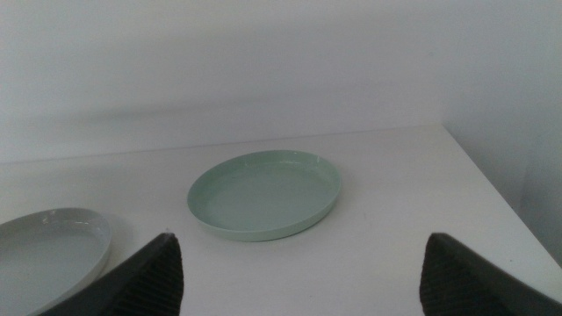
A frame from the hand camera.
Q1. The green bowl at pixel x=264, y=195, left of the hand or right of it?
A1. left

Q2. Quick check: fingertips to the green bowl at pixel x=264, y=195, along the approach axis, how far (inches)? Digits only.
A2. 13.3

